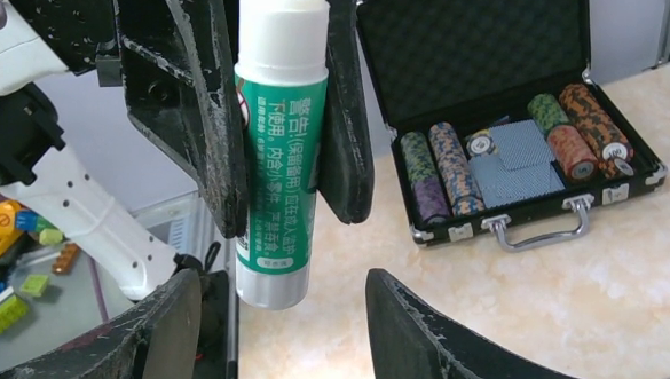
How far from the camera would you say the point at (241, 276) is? Depth: 12.4cm.
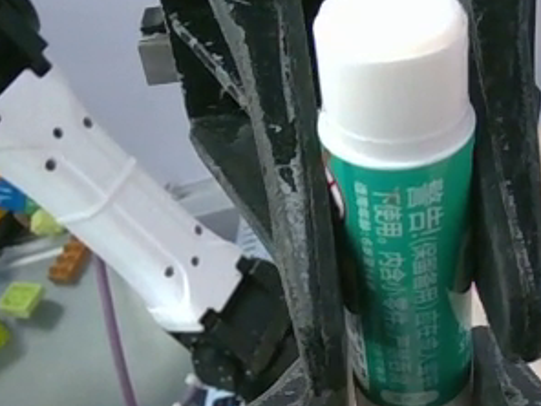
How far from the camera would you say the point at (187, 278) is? Depth: 54.7cm.
